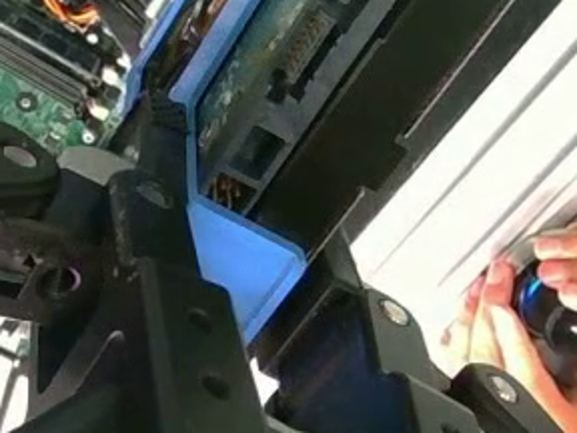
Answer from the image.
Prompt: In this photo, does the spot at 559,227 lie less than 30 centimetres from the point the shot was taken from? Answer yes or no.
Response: no

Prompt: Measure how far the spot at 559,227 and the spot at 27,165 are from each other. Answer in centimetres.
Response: approximately 44.7 centimetres

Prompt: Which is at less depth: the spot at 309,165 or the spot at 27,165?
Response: the spot at 27,165

